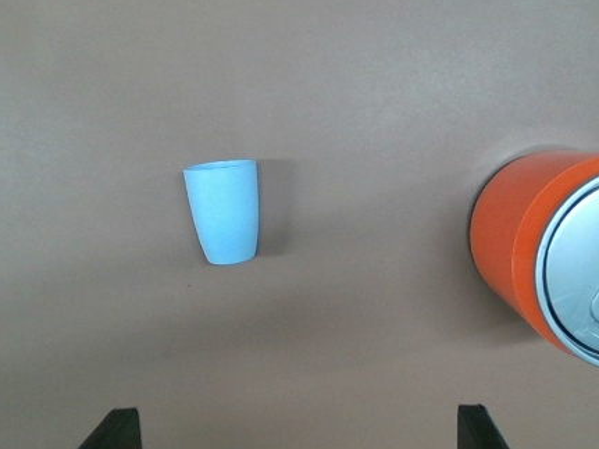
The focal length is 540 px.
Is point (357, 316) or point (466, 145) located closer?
point (466, 145)

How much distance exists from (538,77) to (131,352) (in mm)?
581

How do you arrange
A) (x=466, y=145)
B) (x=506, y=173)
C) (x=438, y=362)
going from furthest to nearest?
(x=438, y=362) → (x=466, y=145) → (x=506, y=173)

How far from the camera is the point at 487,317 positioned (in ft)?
2.047

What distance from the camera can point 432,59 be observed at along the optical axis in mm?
587

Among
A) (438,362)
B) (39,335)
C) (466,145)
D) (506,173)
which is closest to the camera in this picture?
(506,173)

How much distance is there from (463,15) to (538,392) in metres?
0.449

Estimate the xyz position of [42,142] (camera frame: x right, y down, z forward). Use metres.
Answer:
(-0.302, -0.097, 0.652)

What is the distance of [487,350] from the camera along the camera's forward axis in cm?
63.0

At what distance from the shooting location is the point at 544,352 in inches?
24.48

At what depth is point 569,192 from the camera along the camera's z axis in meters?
0.405

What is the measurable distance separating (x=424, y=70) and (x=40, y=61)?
0.441 metres

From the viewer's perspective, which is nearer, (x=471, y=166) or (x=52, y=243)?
(x=471, y=166)

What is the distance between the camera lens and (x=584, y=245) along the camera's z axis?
15.87 inches

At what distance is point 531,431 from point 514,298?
272 millimetres

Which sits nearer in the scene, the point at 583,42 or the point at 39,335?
the point at 583,42

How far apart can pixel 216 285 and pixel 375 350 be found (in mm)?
208

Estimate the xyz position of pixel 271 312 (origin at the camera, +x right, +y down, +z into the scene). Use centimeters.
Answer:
(-3.2, 10.5, 65.3)

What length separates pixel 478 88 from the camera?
58.6 cm

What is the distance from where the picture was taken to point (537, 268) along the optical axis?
412mm

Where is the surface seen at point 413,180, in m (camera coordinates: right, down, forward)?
(0.131, -0.051, 0.609)

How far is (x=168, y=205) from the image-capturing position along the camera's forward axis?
64.7 cm

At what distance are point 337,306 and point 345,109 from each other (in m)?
0.231
